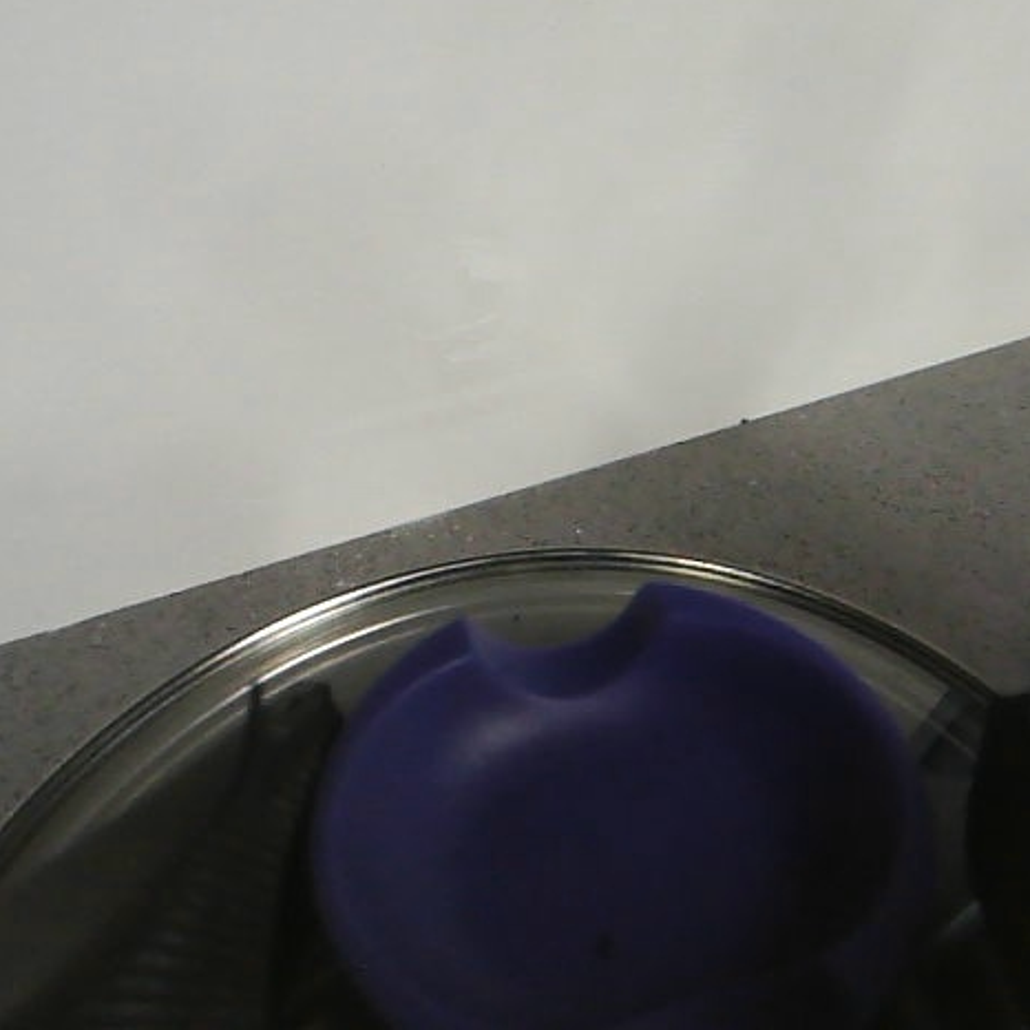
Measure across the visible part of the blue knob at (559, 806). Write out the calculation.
True size ~ 5.6 cm
Opposite edges: (319, 806), (925, 806)
Apparent size = 925 - 319 = 606 px
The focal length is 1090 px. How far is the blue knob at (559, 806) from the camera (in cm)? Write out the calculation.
Depth = focal length * true size / apparent size = 1090 * 5.6 / 606 = 10.1 cm
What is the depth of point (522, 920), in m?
0.098
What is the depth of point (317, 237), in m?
0.343
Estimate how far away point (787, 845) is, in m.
0.103
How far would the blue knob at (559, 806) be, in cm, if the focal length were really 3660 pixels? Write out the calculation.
Depth = focal length * true size / apparent size = 3660 * 5.6 / 606 = 33.8 cm
